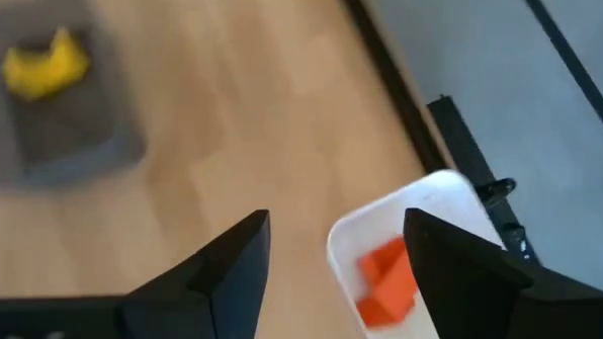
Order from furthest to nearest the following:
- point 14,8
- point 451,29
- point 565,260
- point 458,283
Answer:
point 451,29, point 565,260, point 14,8, point 458,283

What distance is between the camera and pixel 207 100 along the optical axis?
37.6cm

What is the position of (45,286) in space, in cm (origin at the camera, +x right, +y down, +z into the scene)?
(-25.0, 11.4, 31.9)

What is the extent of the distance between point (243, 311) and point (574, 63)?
1.79 m

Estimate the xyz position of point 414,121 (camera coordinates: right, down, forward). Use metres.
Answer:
(0.128, -0.054, 0.369)

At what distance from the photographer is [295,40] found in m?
0.40

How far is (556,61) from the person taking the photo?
133.9 cm

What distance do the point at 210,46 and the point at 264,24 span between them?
7.1 cm

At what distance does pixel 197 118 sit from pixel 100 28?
0.16 m

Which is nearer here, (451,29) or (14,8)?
(14,8)

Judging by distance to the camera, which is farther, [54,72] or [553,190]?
[553,190]

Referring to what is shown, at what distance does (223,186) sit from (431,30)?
1.25 metres

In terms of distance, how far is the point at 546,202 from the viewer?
118.8 centimetres

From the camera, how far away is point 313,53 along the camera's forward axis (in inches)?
15.66

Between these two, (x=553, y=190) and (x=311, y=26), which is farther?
(x=553, y=190)

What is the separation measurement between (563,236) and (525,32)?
847mm

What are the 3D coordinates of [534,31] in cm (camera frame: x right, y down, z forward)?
(99.5, -58.7, 136.2)

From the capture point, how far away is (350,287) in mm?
329

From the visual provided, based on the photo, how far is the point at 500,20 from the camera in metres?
1.35

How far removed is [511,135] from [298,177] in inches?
46.92

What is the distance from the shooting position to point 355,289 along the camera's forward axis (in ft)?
1.07

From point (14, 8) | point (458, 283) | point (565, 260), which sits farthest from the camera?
point (565, 260)

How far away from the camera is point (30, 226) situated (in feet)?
1.09
